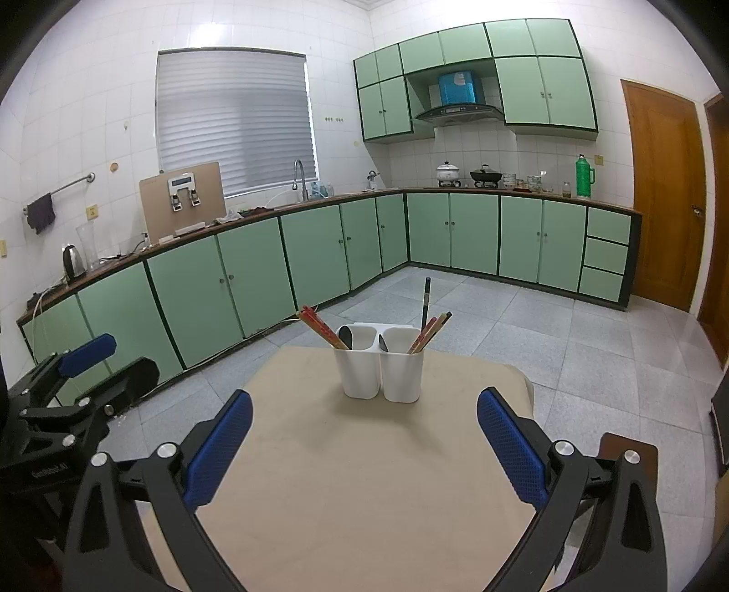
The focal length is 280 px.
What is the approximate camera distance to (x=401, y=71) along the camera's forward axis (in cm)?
195.4

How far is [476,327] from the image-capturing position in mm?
1613

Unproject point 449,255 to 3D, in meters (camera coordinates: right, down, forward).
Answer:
(0.777, -0.504, 2.475)

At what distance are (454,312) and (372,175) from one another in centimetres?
181.6

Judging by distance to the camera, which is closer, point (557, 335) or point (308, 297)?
point (557, 335)

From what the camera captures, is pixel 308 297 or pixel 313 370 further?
pixel 308 297

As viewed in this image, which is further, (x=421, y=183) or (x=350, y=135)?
(x=421, y=183)

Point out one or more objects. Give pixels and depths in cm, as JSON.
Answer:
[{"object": "table", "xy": [356, 478], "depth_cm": 34.5}, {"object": "white utensil holder", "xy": [381, 371], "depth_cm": 46.5}]

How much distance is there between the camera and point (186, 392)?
1.281 meters

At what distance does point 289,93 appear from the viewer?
6.146ft

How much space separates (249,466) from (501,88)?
8.666ft

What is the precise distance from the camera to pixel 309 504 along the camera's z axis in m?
0.309

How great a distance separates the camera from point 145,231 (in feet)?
4.530

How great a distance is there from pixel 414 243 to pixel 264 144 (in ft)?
5.518

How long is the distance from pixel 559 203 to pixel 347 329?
1992mm

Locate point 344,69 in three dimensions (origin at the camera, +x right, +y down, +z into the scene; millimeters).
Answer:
(-221, -2583, 2170)

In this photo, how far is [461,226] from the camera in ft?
7.409

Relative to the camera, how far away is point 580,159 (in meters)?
1.357
